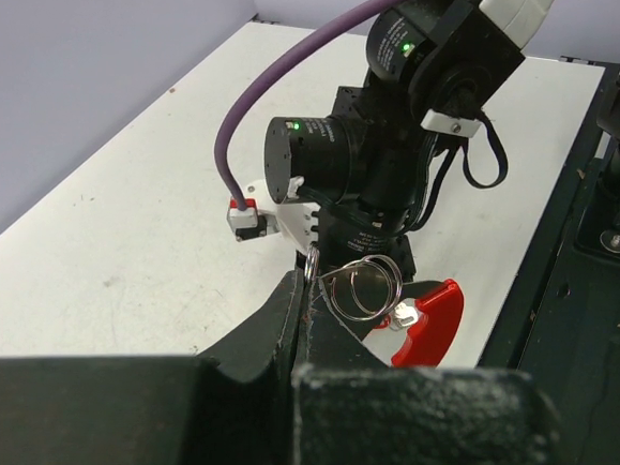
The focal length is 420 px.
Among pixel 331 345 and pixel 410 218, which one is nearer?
pixel 331 345

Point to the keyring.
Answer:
(395,285)

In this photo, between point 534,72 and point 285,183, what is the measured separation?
542mm

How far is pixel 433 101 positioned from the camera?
0.794 feet

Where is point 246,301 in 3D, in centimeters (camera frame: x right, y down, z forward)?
(-7.3, 8.0, 48.9)

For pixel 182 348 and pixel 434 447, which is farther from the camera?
pixel 182 348

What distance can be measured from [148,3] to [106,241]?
44.3 centimetres

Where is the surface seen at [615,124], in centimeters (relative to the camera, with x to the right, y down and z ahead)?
(29.1, -10.3, 39.1)

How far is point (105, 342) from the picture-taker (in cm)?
49.9

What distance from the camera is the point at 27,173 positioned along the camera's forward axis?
675mm

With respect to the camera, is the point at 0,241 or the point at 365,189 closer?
the point at 365,189

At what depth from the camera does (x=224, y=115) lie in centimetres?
72.8

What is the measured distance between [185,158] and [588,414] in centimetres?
61.0

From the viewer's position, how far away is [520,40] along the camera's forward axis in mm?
237

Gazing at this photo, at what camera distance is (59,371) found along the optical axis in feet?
0.109

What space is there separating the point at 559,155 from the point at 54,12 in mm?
742

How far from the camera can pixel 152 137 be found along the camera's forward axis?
733 mm

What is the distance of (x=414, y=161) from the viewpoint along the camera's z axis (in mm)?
278
